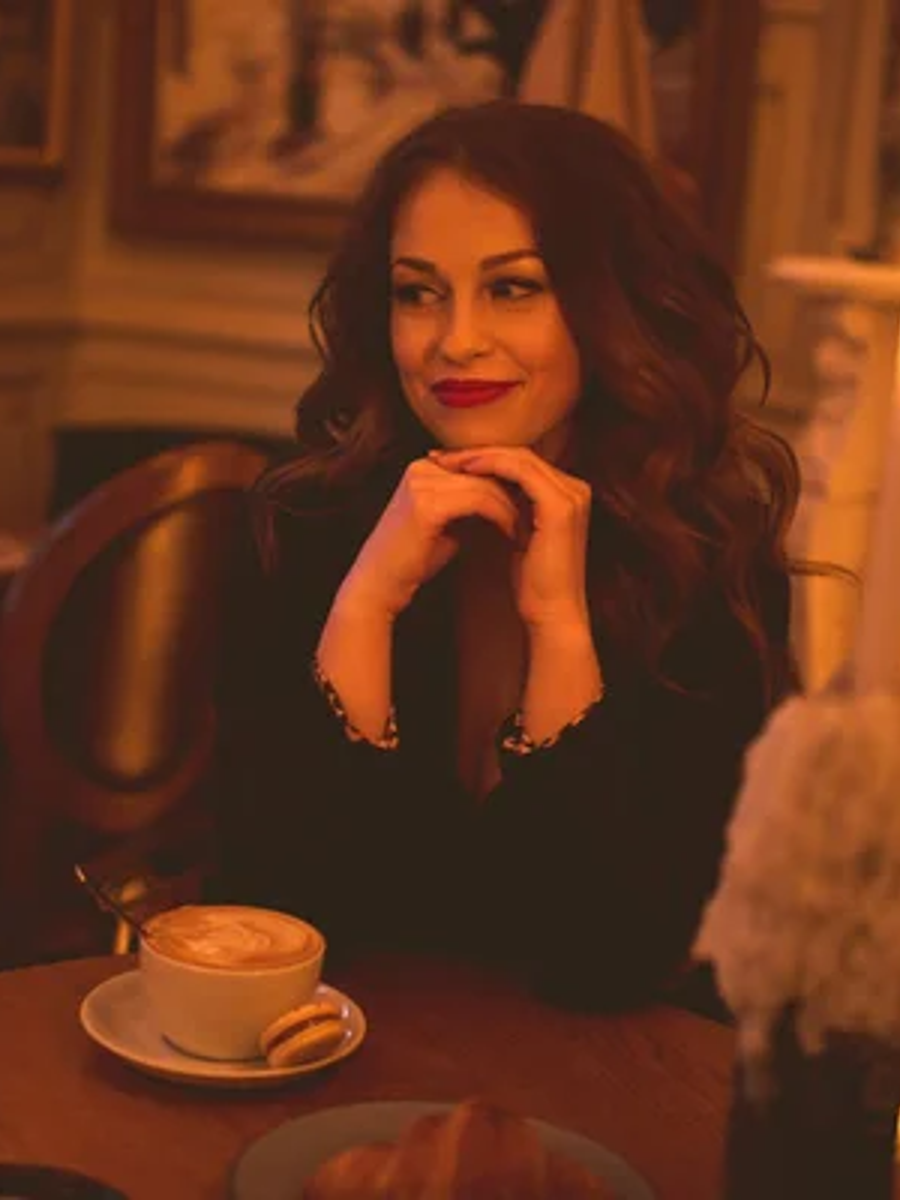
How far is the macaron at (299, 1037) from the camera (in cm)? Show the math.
Edges: (262, 1057), (346, 1015)
Actual size ≈ 5.1 cm
Size in pixels = √((346 - 262)² + (1057 - 1015)²) = 94 px
Focal length ≈ 1950 px
Depth = focal length · actual size / size in pixels = 1950 · 5.1 / 94 = 105.8 cm
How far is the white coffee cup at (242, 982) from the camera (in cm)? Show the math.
Edges: (137, 968), (322, 968)
Actual size ≈ 10.1 cm
Size in pixels = 322 - 137 = 185 px
Depth = focal length · actual size / size in pixels = 1950 · 10.1 / 185 = 106.5 cm
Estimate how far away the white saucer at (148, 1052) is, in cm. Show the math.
Edges: (78, 1021), (363, 1041)
Actual size ≈ 15.9 cm
Size in pixels = √((363 - 78)² + (1041 - 1021)²) = 286 px
Depth = focal length · actual size / size in pixels = 1950 · 15.9 / 286 = 108.4 cm
